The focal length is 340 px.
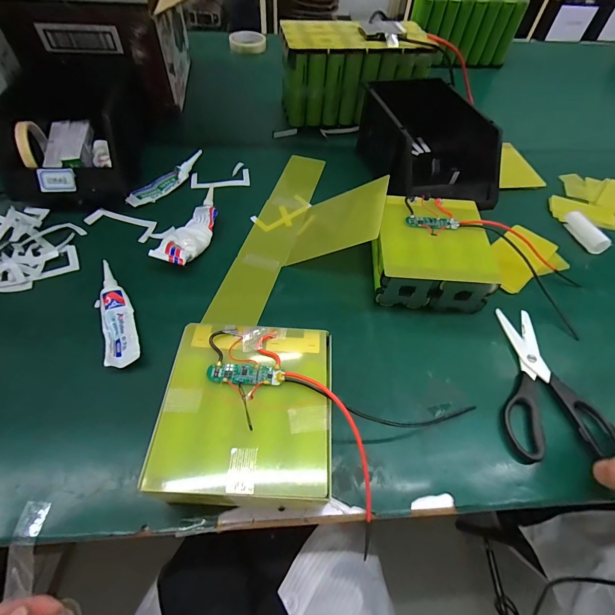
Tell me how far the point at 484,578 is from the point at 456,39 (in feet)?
4.47

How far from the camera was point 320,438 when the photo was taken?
27.1 centimetres

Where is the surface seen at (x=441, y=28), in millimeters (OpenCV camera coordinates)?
(332, -688, 834)

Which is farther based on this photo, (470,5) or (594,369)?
(470,5)

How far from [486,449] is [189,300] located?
37.4 cm

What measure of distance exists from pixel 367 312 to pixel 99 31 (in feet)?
2.15

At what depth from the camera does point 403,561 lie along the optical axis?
86.5 cm

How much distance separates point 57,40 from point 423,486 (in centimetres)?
86.8

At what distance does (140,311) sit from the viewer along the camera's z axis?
0.41 m

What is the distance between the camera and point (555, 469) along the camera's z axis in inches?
12.89

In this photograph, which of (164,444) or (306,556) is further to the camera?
(306,556)

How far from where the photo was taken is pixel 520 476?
32.7cm

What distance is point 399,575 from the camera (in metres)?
0.85

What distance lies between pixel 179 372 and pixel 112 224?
345mm

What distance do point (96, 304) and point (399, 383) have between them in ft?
1.21

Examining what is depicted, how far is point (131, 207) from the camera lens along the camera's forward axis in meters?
0.54

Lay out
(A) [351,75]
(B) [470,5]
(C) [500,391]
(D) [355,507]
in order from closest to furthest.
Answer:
1. (D) [355,507]
2. (C) [500,391]
3. (A) [351,75]
4. (B) [470,5]

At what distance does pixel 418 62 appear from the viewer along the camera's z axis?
633mm

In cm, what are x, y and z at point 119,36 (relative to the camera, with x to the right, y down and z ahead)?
(-32.1, -46.3, 57.7)

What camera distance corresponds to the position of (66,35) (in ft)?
1.91

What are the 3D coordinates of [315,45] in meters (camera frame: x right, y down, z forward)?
(0.014, -0.459, 0.592)

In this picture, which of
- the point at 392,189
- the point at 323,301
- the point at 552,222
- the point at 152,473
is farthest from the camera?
the point at 552,222

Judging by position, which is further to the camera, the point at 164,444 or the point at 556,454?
the point at 556,454
